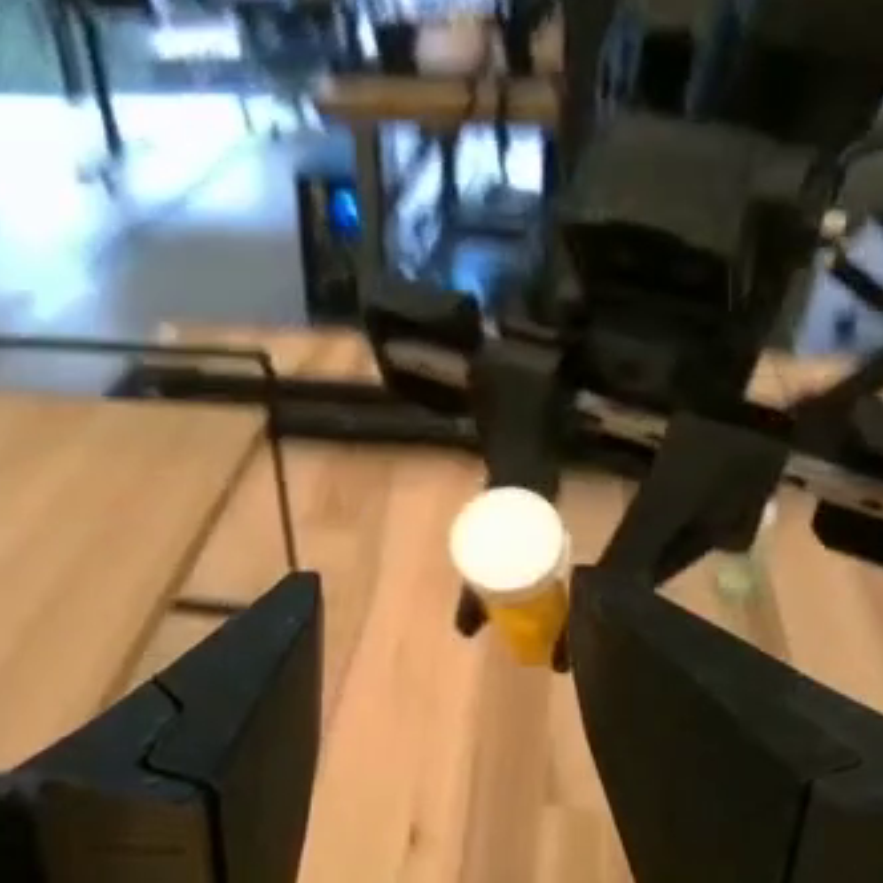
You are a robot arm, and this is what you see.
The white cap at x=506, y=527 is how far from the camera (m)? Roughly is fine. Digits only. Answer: 0.20
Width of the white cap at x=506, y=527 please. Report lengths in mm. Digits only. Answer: 26
